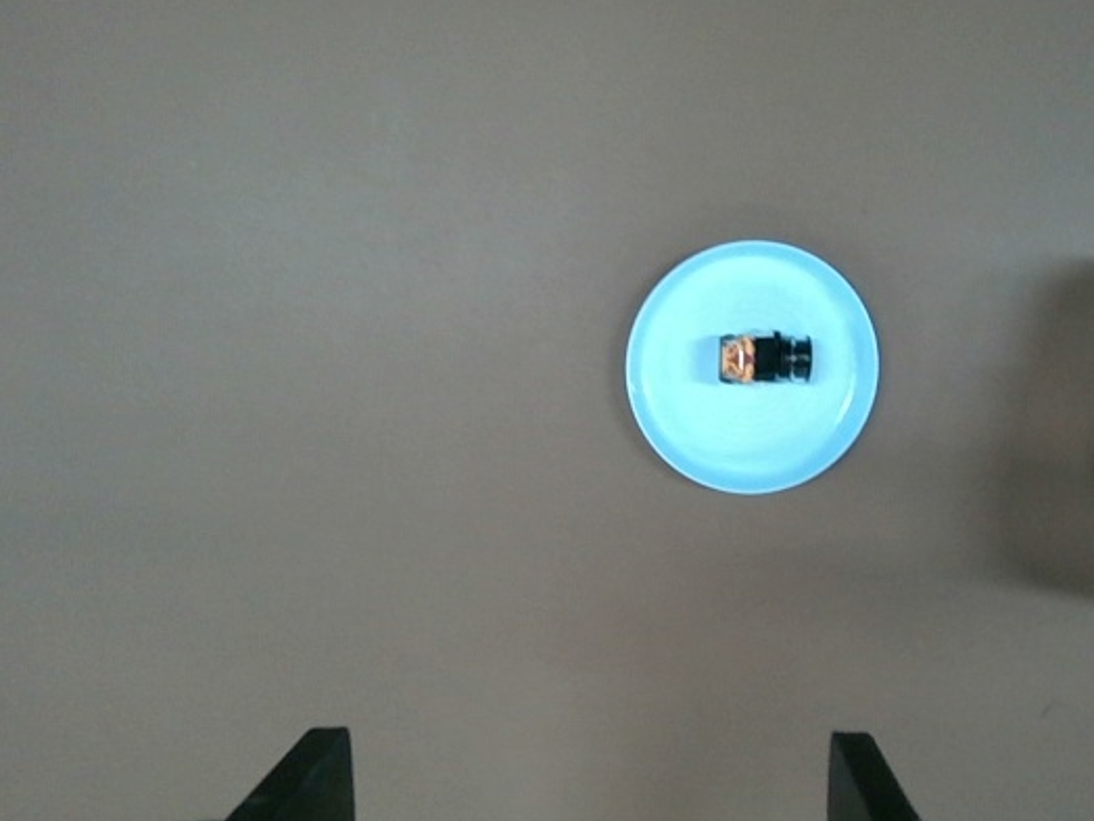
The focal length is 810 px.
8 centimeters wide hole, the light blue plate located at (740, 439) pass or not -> No.
